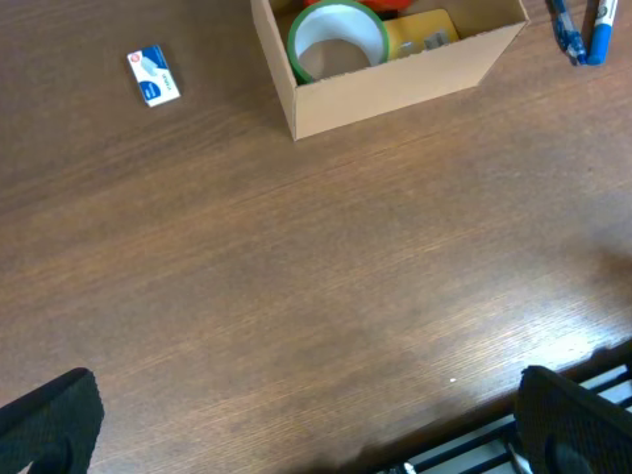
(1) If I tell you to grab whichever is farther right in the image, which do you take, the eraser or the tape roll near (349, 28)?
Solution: the tape roll
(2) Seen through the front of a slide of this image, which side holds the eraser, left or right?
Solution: left
